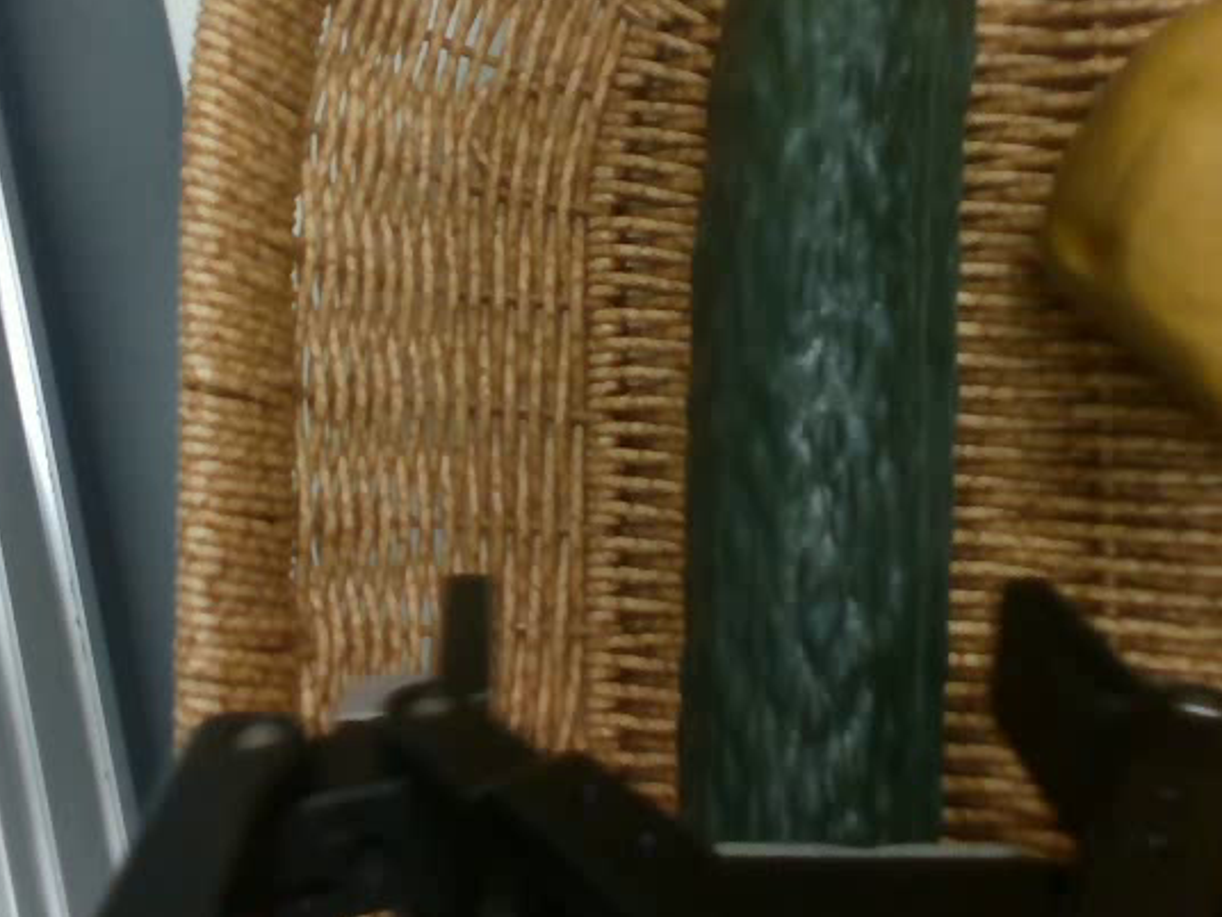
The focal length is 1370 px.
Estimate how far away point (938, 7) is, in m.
0.202
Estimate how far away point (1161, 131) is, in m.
0.182
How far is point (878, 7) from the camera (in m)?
0.199
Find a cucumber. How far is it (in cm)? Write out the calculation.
Location: (821, 377)
Edges: (694, 330), (954, 344)
Apparent size = √((954 - 694)² + (344 - 330)²) = 260 px
Real size ≈ 3.6 cm
Distance = focal length × real size / apparent size = 1370 × 3.6 / 260 = 19.0 cm
